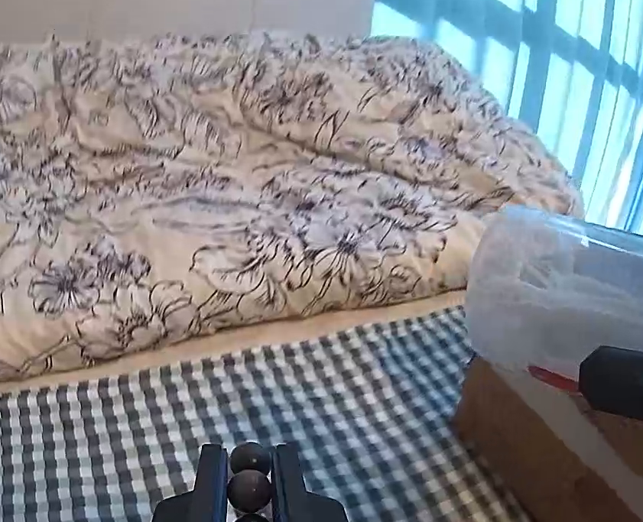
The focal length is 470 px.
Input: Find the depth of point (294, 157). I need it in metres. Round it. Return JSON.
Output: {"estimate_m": 0.63}
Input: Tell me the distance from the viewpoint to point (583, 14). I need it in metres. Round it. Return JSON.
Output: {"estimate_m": 1.52}
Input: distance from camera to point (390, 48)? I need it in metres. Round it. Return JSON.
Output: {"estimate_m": 0.78}
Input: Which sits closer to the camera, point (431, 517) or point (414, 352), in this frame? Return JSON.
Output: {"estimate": "point (431, 517)"}
